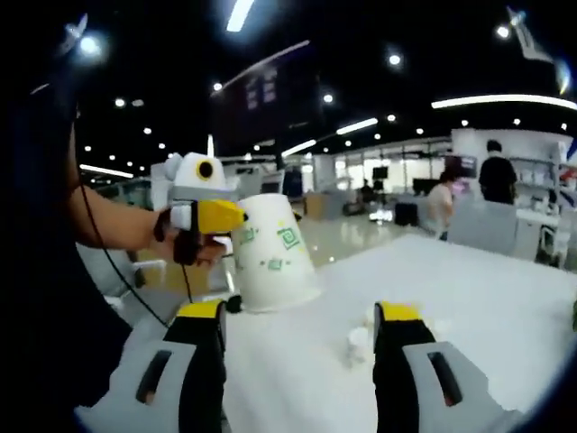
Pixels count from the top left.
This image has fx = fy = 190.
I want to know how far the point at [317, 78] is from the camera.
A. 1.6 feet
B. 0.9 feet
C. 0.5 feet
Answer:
A
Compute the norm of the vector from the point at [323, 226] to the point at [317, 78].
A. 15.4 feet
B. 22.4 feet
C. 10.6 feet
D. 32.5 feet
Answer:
A
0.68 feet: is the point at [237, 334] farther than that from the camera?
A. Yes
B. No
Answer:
A
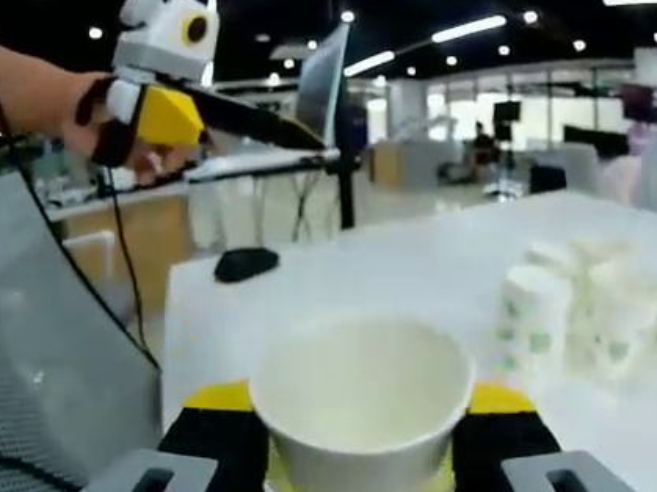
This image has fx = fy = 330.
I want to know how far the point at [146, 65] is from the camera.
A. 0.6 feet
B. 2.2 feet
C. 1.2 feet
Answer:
A
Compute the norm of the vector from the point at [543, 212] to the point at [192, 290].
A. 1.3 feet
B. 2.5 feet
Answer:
B
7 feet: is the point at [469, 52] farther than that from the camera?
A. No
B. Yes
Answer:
B
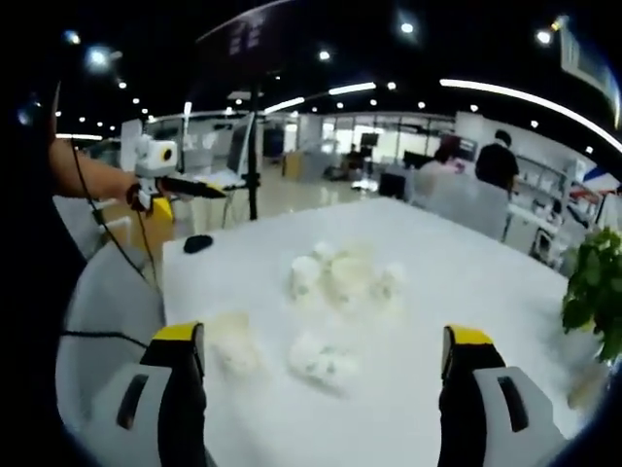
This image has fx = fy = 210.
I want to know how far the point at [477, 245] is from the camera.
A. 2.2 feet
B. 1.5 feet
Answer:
A
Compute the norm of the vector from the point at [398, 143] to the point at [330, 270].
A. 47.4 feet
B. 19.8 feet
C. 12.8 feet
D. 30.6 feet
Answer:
B
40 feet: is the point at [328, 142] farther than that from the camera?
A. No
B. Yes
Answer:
A
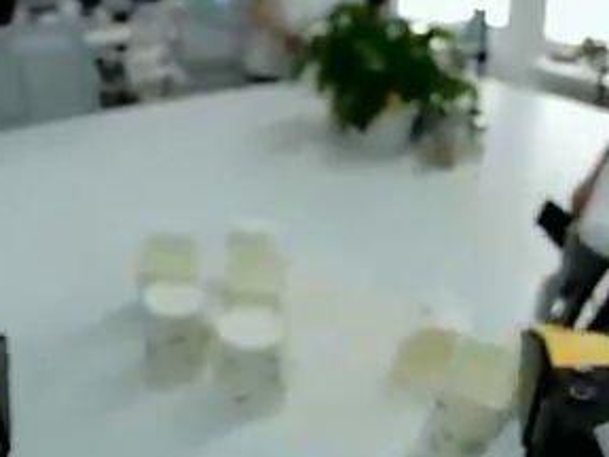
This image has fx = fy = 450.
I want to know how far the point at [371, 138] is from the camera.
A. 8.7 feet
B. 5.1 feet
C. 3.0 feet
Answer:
C
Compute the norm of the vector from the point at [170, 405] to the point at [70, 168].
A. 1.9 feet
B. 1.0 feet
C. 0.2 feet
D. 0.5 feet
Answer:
A
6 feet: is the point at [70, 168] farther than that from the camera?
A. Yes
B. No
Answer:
B
